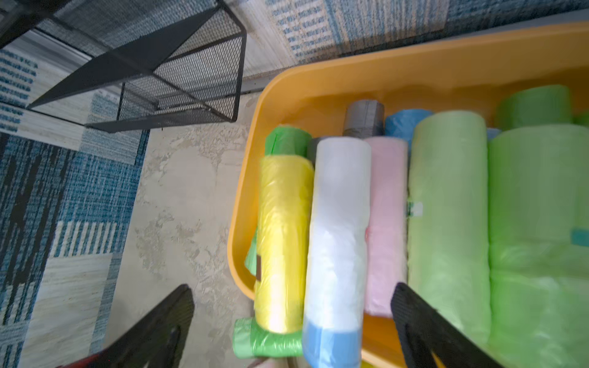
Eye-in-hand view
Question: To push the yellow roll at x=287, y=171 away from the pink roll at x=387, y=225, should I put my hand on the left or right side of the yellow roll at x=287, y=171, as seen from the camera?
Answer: right

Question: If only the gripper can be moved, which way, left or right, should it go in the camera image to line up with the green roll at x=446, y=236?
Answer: right

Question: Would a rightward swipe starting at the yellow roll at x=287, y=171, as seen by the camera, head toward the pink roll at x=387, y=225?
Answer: yes

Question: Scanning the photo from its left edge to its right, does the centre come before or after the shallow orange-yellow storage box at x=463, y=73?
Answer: before

